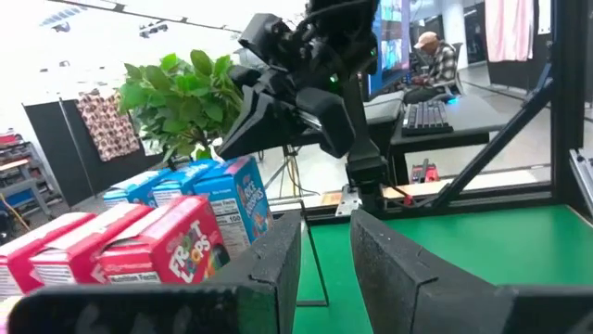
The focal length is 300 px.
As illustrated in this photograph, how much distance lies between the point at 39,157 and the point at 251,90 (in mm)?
5124

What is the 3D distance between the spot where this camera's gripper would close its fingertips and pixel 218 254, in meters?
0.15

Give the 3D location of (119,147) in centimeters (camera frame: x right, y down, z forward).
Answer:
(-291.3, -36.9, 482.2)

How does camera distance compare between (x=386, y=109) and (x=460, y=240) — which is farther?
(x=386, y=109)

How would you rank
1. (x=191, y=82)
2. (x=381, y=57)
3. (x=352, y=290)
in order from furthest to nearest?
(x=381, y=57)
(x=352, y=290)
(x=191, y=82)

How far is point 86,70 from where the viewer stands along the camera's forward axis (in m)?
4.35

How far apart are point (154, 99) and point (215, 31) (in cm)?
450.4

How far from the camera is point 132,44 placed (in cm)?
446.4

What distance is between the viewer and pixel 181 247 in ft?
0.65

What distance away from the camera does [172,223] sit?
0.20m

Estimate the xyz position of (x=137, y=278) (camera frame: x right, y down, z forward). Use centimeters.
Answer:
(-9.7, 6.5, 17.8)

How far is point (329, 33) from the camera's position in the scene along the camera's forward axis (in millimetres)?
300

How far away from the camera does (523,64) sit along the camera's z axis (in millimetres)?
4246

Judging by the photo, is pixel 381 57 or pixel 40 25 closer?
pixel 381 57

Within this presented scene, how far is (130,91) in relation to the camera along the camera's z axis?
0.44 m

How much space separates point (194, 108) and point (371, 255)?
40.7cm

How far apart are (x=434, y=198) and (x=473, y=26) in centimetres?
504.6

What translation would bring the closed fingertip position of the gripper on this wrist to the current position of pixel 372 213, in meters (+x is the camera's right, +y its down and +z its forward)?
(0.155, 0.079, 0.561)

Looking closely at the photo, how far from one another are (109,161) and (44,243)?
5365mm

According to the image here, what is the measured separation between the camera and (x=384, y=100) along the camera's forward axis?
1.34 m

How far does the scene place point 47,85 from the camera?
406.9cm

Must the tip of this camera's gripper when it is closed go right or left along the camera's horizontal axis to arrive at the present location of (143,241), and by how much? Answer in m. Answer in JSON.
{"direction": "left", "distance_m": 0.103}

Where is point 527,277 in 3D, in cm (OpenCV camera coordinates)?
(32.2, 15.2, 41.8)

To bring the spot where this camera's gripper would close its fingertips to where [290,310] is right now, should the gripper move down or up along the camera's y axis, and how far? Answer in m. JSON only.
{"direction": "down", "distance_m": 0.018}

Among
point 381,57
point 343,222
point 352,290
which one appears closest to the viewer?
point 352,290

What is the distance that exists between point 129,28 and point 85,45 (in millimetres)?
648

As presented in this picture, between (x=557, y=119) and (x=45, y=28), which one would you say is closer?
(x=557, y=119)
